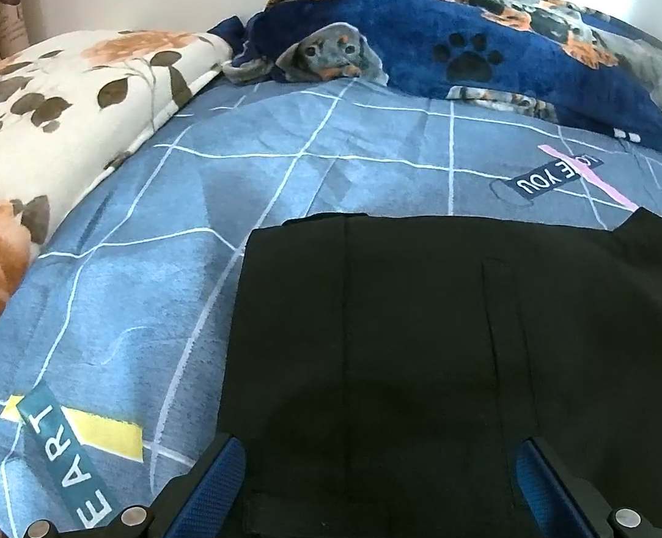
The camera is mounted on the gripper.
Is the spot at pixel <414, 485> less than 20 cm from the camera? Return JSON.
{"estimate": true}

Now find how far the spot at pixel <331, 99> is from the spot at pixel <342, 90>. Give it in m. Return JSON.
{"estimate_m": 0.031}

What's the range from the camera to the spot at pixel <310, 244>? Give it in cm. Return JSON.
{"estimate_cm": 17.2}

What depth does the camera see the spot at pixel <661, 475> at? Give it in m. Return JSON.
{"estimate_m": 0.089}

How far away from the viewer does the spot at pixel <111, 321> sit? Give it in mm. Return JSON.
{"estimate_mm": 186}

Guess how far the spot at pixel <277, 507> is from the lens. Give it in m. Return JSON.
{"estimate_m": 0.099}

